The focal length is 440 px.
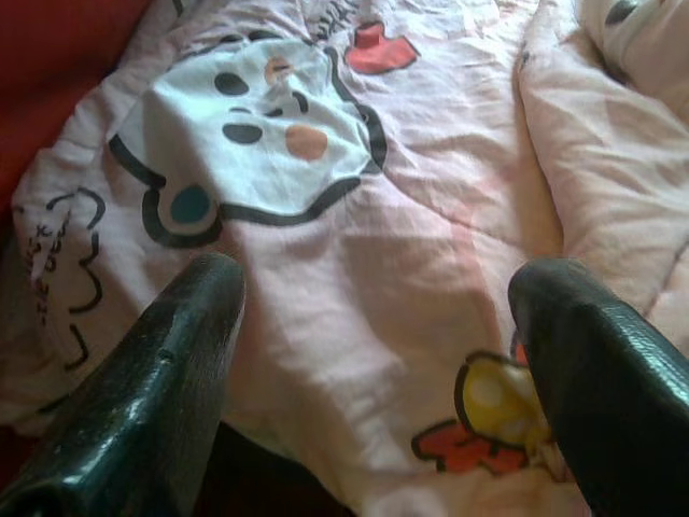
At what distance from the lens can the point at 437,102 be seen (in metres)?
0.28

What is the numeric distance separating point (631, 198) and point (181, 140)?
22.5cm

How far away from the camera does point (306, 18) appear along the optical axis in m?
0.34

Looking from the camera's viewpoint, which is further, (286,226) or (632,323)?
(286,226)

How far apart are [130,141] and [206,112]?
4.9cm

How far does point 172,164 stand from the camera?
0.25 meters

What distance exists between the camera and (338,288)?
0.21 meters

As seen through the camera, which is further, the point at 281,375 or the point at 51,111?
the point at 51,111

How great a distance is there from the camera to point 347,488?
0.20 meters

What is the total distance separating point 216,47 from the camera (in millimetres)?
315

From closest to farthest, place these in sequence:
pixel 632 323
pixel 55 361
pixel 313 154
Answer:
pixel 632 323 → pixel 313 154 → pixel 55 361

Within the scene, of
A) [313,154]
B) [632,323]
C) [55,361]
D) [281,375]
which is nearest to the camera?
[632,323]

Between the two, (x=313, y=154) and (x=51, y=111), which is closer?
(x=313, y=154)

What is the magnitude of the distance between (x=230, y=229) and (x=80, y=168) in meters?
0.15

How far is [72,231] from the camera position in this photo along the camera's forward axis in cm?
24.9

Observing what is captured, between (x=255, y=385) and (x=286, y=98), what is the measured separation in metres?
0.18

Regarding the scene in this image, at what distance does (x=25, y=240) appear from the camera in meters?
0.28

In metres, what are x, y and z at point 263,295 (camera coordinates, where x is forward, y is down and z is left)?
(0.205, 0.018, 0.039)

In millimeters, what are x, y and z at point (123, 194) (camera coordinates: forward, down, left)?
(252, -37, 129)

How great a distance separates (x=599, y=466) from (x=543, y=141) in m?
0.18

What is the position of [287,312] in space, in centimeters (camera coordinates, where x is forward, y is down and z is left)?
(20.3, 2.6, 2.7)

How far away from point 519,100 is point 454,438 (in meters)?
0.20

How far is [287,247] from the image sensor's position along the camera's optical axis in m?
0.21
